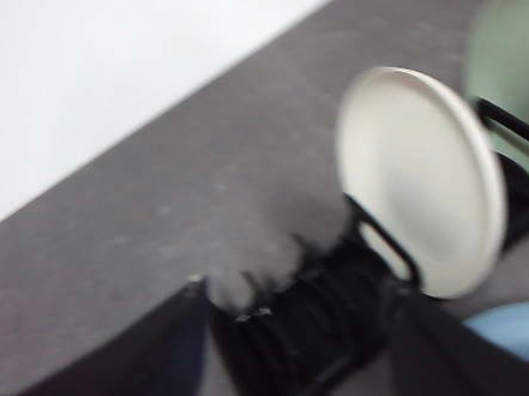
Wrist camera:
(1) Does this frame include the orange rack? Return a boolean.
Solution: False
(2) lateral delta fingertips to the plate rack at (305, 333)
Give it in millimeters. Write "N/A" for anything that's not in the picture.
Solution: 9 mm to the right
